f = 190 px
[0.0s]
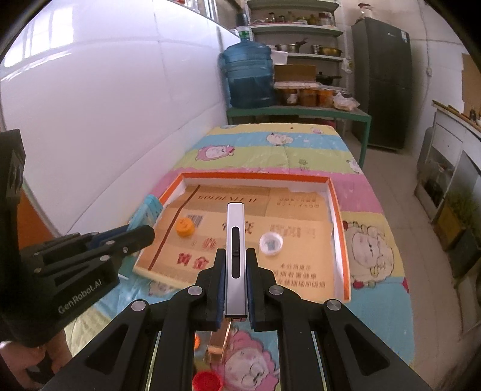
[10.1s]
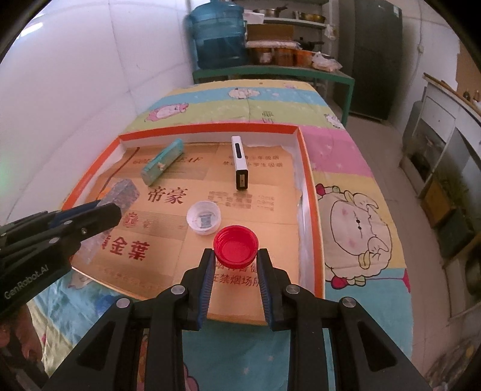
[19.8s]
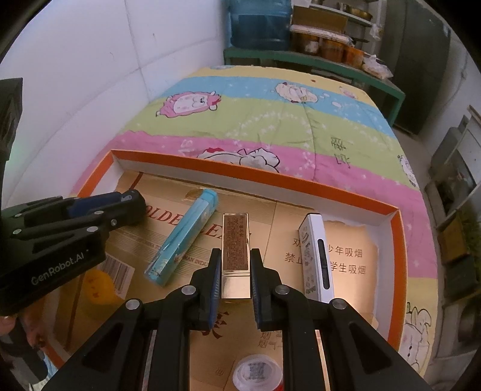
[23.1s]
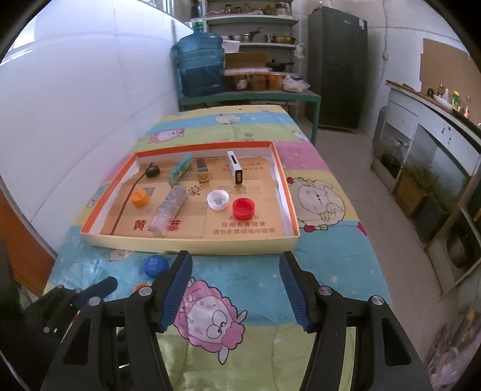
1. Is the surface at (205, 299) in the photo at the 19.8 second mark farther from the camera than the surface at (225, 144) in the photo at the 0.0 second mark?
No
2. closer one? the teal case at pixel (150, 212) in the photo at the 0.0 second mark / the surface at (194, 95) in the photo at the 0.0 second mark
teal case at pixel (150, 212) in the photo at the 0.0 second mark
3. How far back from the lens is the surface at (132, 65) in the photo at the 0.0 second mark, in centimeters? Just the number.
28.6
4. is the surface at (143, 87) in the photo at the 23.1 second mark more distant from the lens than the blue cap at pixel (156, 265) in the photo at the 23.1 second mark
Yes
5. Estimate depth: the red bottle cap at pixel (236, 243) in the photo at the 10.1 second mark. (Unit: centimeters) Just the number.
12.9
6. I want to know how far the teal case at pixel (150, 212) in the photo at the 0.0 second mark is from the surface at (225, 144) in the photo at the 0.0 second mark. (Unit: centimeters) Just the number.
44.4
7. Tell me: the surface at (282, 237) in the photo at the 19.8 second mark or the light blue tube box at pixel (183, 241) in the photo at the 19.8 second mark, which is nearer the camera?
light blue tube box at pixel (183, 241) in the photo at the 19.8 second mark
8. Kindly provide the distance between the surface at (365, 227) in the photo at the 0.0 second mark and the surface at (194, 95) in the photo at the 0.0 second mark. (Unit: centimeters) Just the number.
66.4
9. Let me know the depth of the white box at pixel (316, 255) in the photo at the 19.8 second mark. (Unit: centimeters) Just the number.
10.9
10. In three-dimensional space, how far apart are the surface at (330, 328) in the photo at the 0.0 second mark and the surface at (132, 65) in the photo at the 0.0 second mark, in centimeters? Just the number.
52.0
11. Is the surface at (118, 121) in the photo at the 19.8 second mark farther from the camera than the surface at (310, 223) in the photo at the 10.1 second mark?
Yes
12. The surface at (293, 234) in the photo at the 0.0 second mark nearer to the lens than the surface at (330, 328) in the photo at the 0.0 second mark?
No
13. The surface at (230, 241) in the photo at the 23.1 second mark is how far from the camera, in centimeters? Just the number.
18.8
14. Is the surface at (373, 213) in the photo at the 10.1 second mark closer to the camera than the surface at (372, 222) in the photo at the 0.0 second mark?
Yes
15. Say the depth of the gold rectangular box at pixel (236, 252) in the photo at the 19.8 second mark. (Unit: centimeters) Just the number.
11.4
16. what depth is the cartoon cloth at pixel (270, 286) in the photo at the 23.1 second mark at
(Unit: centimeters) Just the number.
18.1
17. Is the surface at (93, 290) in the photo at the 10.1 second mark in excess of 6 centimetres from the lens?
Yes
